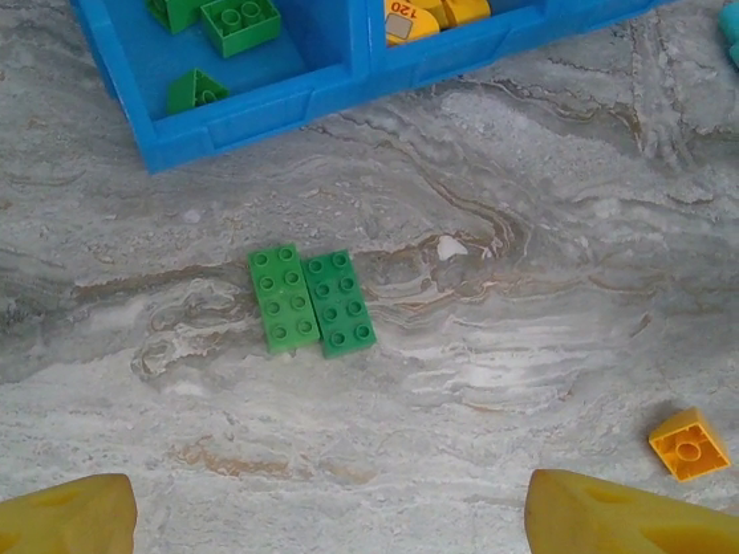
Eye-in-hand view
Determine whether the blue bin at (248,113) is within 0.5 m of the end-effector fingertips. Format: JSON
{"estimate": true}
